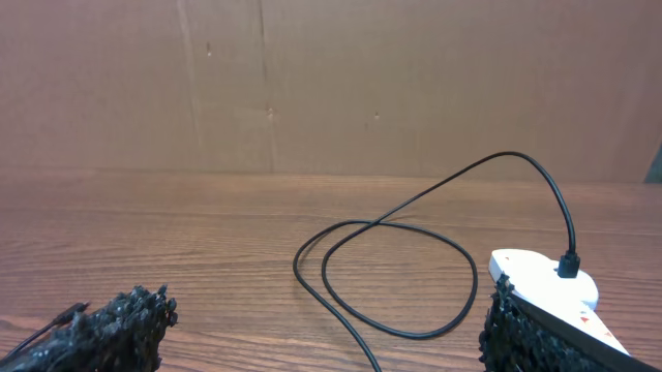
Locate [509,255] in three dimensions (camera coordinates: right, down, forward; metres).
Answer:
(0.201, 0.079, 0.369)

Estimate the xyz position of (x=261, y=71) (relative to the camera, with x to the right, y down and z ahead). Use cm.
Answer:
(-11.7, -19.7, 58.6)

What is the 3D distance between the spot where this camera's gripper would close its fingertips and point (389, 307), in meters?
0.269

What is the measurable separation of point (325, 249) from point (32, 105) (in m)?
0.675

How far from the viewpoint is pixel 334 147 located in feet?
2.057

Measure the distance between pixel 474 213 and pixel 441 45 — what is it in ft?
0.889

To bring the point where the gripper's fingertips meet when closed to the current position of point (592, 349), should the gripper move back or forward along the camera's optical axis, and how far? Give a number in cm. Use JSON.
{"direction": "back", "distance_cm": 3.3}

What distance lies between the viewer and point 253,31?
1.836ft

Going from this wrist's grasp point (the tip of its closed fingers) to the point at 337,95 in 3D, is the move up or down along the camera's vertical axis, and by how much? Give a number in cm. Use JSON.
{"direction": "up", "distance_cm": 19.0}

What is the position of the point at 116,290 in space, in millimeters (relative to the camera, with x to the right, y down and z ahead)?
(-235, 118, 369)

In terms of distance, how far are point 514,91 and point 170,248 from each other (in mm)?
580

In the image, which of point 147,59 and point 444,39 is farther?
point 147,59

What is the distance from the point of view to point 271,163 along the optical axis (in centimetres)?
65.4

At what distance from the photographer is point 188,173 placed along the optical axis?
0.674m

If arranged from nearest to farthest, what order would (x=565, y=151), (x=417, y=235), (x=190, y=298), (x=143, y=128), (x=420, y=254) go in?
(x=190, y=298)
(x=420, y=254)
(x=417, y=235)
(x=565, y=151)
(x=143, y=128)

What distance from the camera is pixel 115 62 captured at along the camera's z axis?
0.608m

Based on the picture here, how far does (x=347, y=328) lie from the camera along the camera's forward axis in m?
0.295

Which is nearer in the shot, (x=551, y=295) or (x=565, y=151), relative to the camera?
(x=551, y=295)

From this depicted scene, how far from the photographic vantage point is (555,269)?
0.295m

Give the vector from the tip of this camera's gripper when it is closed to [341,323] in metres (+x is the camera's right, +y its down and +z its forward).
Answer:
(0.014, 0.100, 0.227)

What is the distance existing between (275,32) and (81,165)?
509mm

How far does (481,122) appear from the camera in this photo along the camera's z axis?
57.8 centimetres

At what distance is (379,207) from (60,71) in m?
0.644

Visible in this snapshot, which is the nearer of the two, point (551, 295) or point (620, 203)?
point (551, 295)

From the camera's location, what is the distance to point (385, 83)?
57.0 centimetres

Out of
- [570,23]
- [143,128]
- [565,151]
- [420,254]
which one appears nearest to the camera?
[420,254]

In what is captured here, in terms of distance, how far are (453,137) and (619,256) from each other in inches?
11.31
